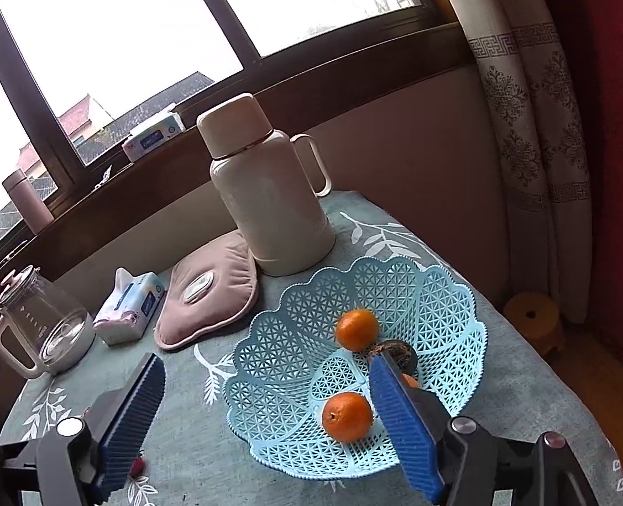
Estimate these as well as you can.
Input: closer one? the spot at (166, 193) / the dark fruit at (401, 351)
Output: The dark fruit at (401, 351)
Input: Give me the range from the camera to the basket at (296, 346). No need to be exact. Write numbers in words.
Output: Three hundred thirty-one millimetres
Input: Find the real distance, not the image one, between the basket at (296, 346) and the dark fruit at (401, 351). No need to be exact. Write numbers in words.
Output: One hundred twelve millimetres
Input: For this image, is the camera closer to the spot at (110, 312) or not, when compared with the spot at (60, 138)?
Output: Yes
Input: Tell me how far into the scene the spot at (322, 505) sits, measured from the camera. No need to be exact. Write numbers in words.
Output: Two hundred one millimetres
